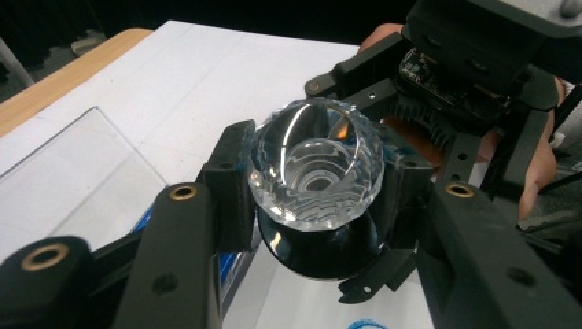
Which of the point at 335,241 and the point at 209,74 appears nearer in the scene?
the point at 335,241

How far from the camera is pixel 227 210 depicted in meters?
0.08

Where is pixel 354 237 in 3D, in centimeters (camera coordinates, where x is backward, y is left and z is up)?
(-10.0, -2.1, -2.4)

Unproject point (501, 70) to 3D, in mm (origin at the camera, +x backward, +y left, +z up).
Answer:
(-99, -70, 32)

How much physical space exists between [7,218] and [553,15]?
25.8 cm

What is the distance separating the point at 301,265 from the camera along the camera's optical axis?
0.10 meters

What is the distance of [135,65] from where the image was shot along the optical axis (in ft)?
1.40

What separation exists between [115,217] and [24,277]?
0.23m

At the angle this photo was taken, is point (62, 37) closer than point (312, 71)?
No

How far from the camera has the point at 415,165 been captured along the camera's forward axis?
80 mm

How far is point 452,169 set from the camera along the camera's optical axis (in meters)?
0.12

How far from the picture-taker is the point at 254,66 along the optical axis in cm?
42.3

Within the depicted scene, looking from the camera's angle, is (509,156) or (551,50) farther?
(509,156)

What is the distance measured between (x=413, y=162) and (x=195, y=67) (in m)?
0.41

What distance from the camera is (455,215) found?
0.07 meters

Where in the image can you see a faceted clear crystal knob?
(316, 163)

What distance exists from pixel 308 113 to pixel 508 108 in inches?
3.87

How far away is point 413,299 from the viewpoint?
206 millimetres
